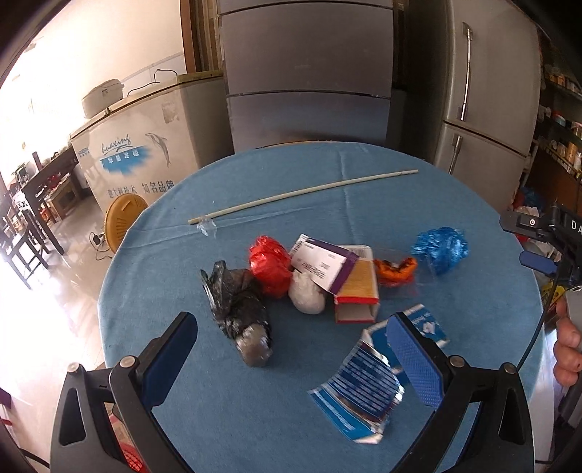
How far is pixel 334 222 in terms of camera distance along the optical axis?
0.373 metres

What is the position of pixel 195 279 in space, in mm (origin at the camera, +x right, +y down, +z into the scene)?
(-139, 44, 303)

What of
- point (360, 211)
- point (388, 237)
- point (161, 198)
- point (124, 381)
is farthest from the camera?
point (161, 198)

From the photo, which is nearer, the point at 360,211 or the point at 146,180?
the point at 360,211

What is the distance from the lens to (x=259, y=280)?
241 mm

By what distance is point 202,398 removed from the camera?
0.189m

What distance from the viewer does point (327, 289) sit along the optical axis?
212 mm

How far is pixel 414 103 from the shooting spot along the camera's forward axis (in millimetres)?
847

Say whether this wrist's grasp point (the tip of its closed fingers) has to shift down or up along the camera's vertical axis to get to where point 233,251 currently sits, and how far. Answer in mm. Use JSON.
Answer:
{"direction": "up", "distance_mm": 33}

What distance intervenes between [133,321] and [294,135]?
75.6cm

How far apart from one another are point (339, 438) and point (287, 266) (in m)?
0.200

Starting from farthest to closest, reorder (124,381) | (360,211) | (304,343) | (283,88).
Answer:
1. (283,88)
2. (360,211)
3. (304,343)
4. (124,381)

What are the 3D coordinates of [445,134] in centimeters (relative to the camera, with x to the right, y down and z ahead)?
(58.7, -43.8, 60.7)

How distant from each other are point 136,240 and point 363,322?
41.9 cm

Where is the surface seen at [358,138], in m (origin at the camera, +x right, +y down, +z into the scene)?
(0.245, -0.402, 0.707)

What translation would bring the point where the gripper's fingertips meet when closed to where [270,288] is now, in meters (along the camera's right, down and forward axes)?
(-0.022, 0.009, 0.116)

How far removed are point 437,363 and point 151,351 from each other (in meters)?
0.110

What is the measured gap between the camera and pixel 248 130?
748mm

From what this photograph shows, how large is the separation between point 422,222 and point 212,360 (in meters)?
0.408

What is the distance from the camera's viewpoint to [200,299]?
28.0 centimetres

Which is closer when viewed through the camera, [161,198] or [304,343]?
[304,343]

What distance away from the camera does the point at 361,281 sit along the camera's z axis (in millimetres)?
226

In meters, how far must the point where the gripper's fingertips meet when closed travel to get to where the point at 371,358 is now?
0.090

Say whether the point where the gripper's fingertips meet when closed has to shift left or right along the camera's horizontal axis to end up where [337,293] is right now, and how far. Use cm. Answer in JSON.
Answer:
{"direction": "right", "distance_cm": 4.6}

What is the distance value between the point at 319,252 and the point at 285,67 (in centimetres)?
67.5

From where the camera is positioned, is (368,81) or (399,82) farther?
(399,82)

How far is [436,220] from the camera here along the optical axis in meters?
0.369
